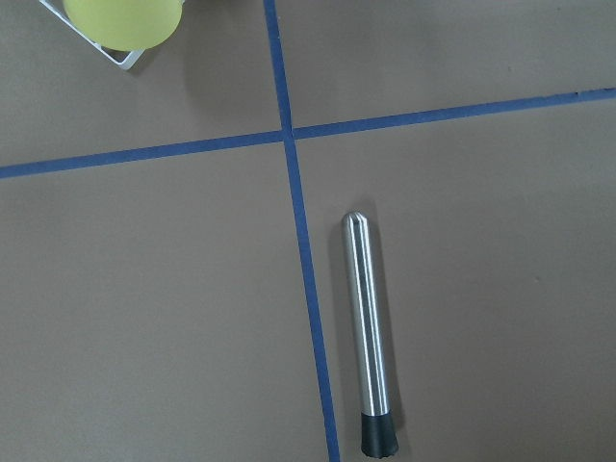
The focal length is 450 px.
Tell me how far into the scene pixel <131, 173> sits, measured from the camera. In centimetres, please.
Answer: 38.0 centimeters
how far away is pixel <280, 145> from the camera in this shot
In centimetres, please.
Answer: 38.7 centimeters
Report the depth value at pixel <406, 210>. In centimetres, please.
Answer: 39.6 centimeters
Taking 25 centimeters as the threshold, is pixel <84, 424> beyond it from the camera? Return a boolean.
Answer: true
